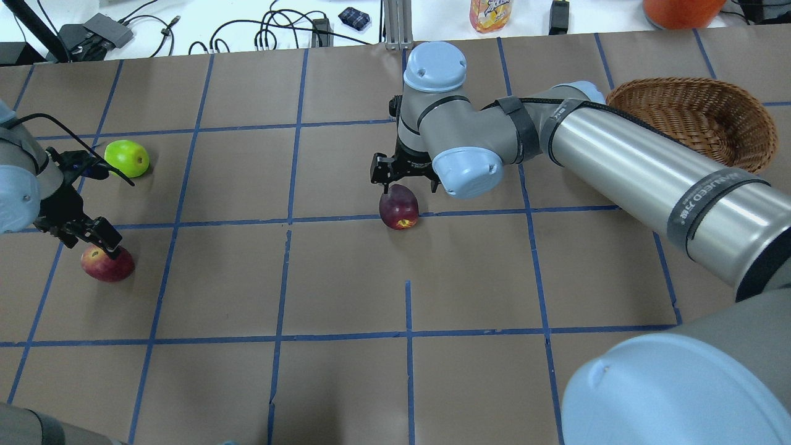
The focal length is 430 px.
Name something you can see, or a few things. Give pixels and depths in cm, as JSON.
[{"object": "orange round object", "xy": [672, 14], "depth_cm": 109.9}, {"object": "black power adapter", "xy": [559, 12], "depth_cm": 116.6}, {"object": "aluminium frame post", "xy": [397, 13], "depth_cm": 97.7}, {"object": "grey usb hub", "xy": [116, 33], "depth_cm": 122.6}, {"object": "orange drink bottle", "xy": [485, 16], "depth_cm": 114.6}]
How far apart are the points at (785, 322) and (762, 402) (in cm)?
5.1
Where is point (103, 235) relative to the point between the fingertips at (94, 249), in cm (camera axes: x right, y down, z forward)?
6.9, -2.7, -7.8
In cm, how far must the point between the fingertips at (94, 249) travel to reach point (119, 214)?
14.9
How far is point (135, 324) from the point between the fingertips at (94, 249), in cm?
15.8
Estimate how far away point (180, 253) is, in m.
0.874
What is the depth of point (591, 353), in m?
0.755
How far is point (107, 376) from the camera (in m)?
0.779
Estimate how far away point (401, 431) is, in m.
0.718
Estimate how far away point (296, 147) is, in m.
0.969
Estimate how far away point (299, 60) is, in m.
1.081
